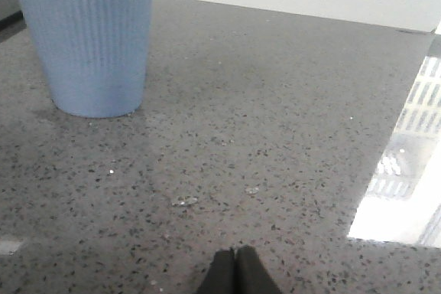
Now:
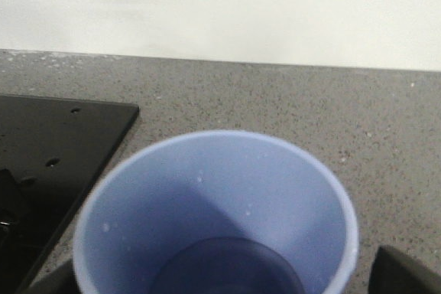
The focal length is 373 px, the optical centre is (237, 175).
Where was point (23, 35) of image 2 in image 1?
out of view
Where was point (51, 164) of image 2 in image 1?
out of view
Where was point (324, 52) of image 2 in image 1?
out of view
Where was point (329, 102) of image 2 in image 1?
[209, 16]
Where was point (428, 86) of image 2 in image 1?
[285, 17]
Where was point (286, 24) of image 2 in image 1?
out of view
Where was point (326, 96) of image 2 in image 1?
[208, 13]
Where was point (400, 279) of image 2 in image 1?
on the gripper
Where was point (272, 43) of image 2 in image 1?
out of view
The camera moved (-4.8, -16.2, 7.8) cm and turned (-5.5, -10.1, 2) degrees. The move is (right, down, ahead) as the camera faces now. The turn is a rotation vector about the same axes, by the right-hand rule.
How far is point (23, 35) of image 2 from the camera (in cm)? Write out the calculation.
Same point in image 1: out of view, so can't triangulate
Depth ≈ 42.2 cm
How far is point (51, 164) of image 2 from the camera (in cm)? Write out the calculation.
Same point in image 1: out of view, so can't triangulate
Depth ≈ 28.7 cm
